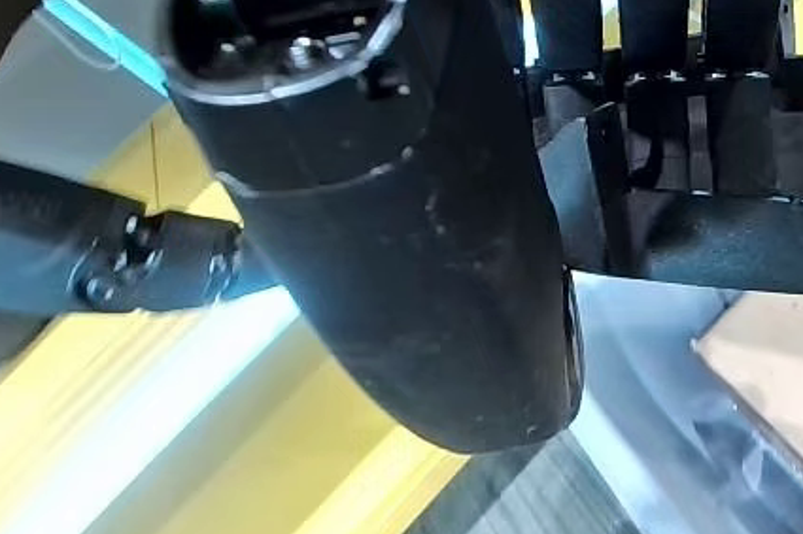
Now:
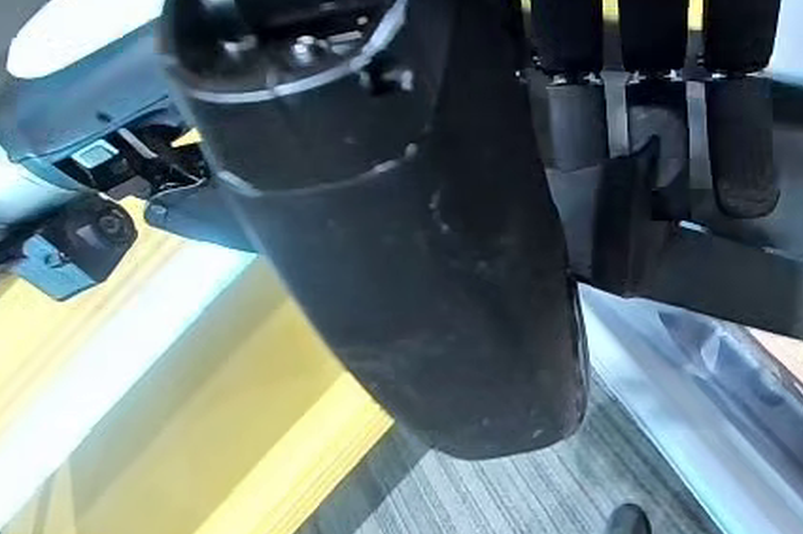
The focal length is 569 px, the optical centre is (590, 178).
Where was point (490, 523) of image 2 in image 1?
out of view
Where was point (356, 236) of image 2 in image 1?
on the gripper
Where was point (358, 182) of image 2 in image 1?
on the gripper
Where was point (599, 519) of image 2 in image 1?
out of view
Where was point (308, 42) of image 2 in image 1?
on the gripper
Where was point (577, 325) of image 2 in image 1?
on the gripper
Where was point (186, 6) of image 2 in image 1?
on the gripper
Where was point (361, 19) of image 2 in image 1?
on the gripper
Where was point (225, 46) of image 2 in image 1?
on the gripper
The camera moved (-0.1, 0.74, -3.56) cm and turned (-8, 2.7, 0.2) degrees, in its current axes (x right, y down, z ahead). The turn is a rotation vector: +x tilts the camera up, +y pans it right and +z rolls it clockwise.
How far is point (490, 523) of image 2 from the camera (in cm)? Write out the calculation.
Same point in image 1: out of view, so can't triangulate
Estimated depth ≈ 86.1 cm
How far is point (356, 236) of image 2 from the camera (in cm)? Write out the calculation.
Same point in image 1: it moves with the camera, so can't triangulate
Estimated depth ≈ 5.5 cm
